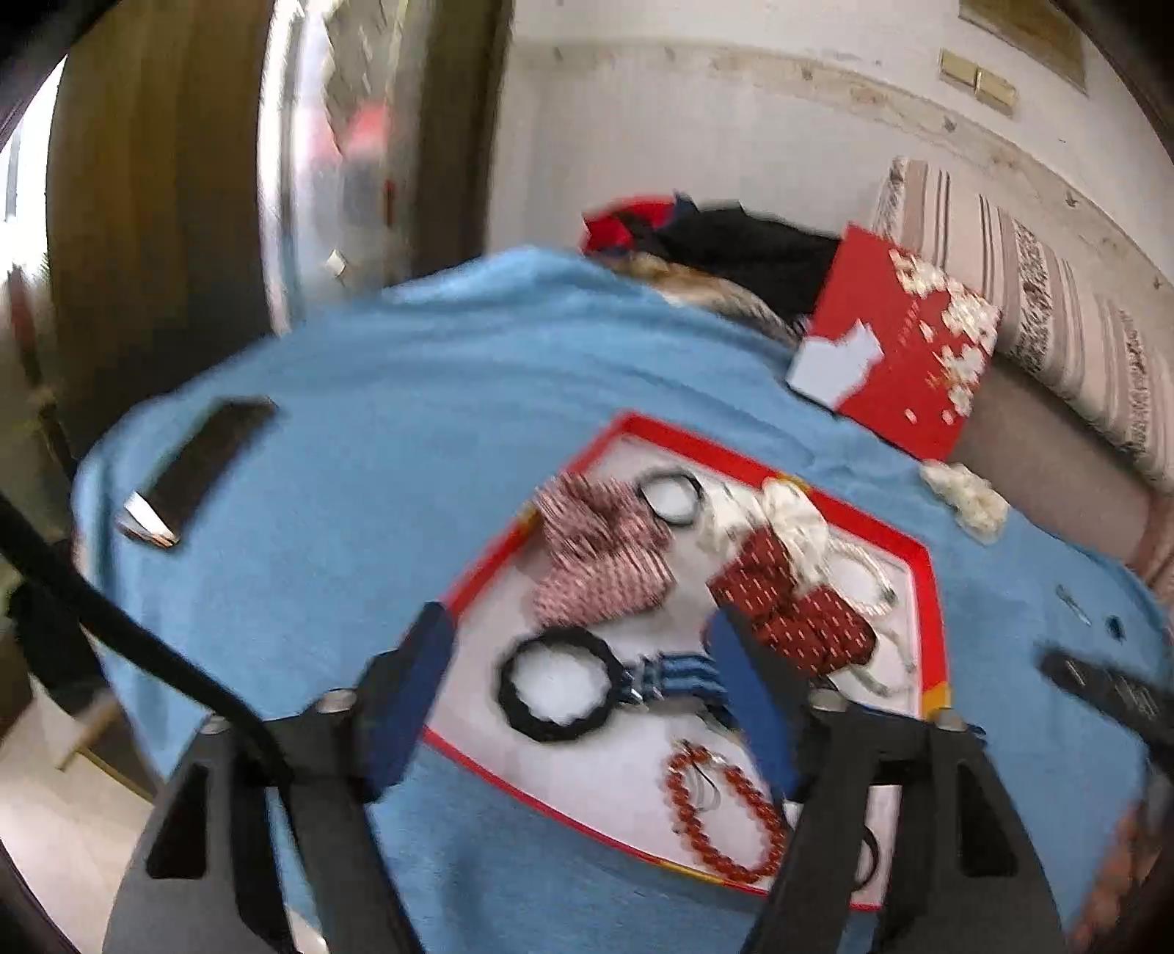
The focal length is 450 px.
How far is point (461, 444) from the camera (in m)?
0.31
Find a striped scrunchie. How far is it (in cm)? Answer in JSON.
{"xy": [605, 541], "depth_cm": 22.0}
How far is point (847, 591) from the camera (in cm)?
25.6
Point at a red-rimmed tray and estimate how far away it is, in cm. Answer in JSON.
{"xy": [601, 783], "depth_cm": 15.6}
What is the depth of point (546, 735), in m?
0.16
